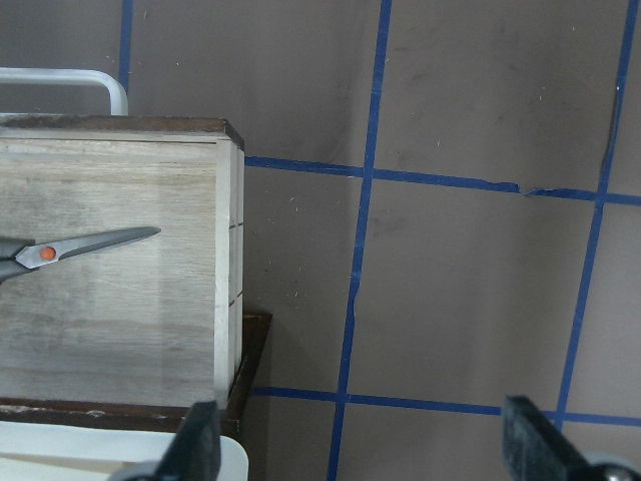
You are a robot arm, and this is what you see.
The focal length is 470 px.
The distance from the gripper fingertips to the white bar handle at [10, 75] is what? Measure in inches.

12.1in.

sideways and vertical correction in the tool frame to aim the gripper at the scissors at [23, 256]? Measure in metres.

Left by 0.234m, up by 0.028m.

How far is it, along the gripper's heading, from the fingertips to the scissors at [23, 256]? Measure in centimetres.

18.2cm.

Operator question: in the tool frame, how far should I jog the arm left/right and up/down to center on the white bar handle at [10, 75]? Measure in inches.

Left by 8.5in, up by 5.9in.

